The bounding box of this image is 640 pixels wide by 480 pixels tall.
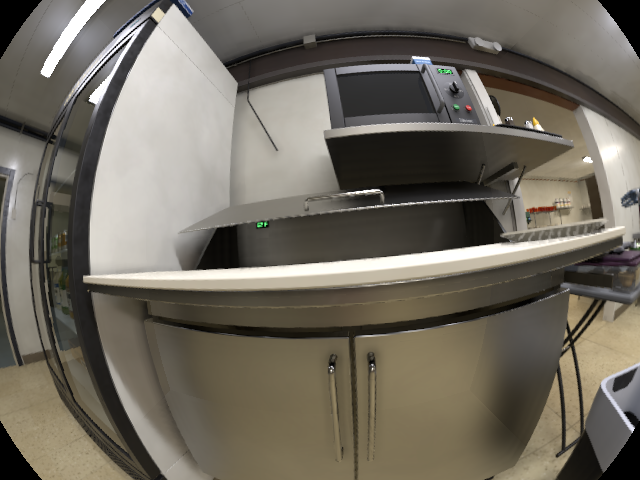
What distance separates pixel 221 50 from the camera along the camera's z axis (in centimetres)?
107.6

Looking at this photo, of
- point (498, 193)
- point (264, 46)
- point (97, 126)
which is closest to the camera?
point (97, 126)

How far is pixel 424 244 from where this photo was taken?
34.98 inches

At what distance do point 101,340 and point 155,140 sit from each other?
62.9 cm

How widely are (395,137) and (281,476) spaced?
1009 millimetres

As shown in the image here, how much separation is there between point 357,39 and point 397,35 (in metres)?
0.286

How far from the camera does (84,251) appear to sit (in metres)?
0.310

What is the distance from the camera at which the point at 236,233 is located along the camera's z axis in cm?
102.6

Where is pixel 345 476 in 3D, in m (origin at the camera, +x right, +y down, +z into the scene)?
(0.065, 0.603, 0.328)

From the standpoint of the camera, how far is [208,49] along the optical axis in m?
0.750

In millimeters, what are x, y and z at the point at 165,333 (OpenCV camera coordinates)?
(-386, 234, 425)

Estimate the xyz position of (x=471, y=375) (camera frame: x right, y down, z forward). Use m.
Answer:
(0.300, 0.268, 0.308)

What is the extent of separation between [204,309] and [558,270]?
0.843 meters

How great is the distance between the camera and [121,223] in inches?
17.08

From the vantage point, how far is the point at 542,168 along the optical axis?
3.241m

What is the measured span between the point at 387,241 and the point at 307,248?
0.349 meters

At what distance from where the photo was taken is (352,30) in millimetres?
1040

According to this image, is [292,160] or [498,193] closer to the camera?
[498,193]

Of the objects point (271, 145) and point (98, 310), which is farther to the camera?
point (271, 145)

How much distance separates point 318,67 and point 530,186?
623.1 cm

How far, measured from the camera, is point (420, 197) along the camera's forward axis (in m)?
0.557

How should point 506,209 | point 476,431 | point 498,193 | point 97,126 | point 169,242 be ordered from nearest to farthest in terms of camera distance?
point 476,431
point 97,126
point 498,193
point 169,242
point 506,209
